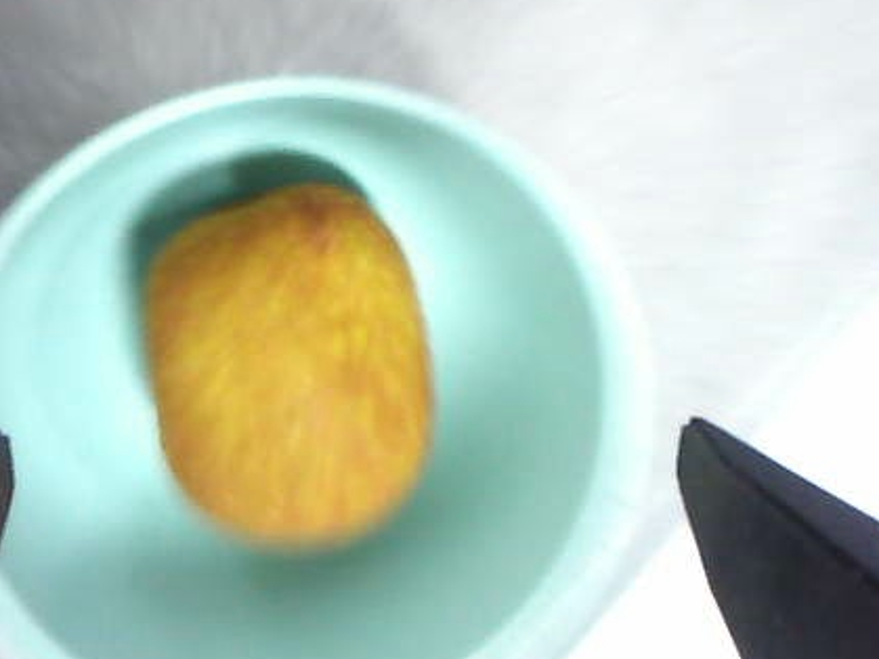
- To drag the orange-brown fruit toward the middle of the image, which side of it do you hold, left or right?
- Right.
- With 12 o'clock as straight ahead, which is closer to the direction of the orange-brown fruit for a viewer at the camera looking where it looks: 3 o'clock or 9 o'clock?
- 9 o'clock.
